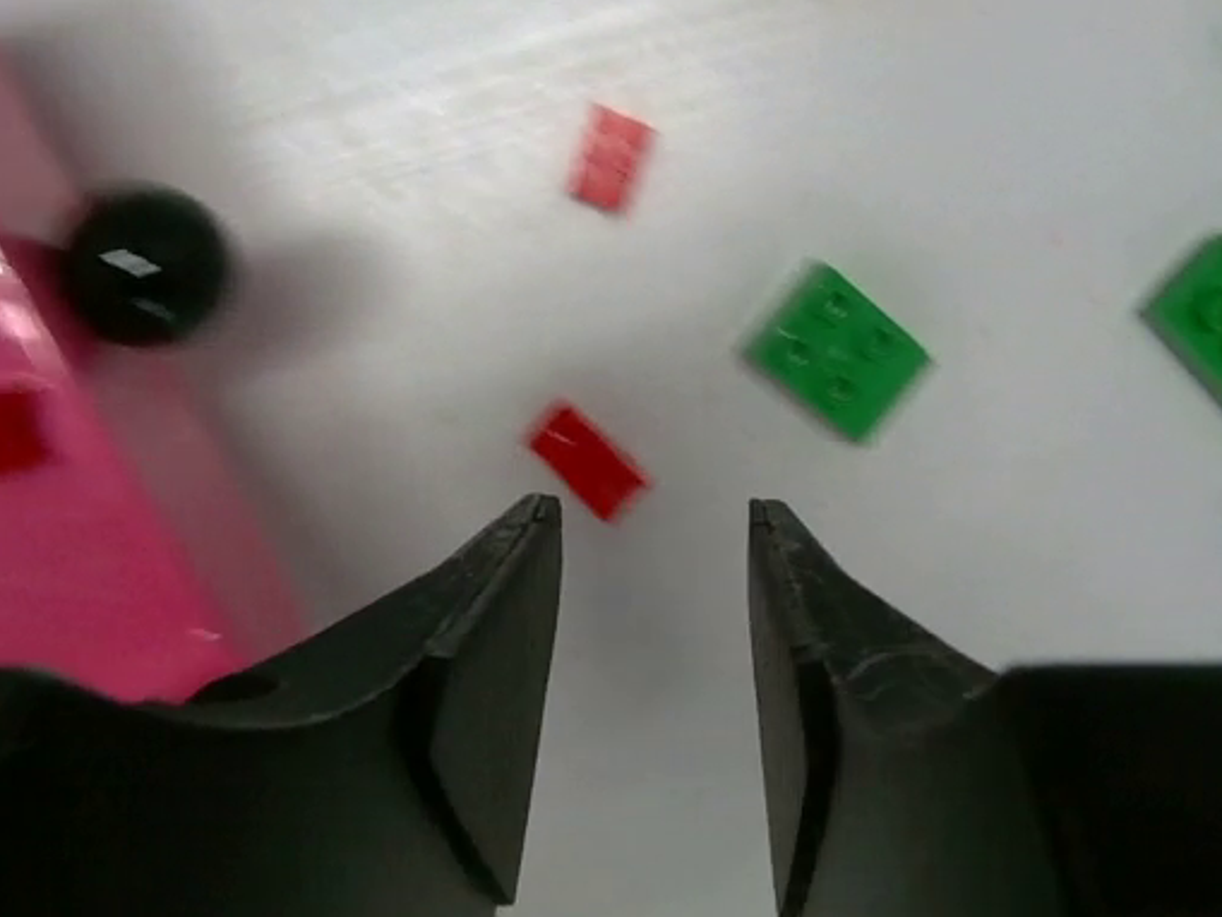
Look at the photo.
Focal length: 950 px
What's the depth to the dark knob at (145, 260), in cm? Around 16.5 cm
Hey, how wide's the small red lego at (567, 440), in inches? Around 0.6 in
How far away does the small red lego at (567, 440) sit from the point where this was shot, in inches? Around 10.2 in
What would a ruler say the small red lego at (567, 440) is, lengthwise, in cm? Around 3.3 cm
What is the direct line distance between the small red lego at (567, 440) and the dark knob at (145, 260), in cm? Around 11.9 cm
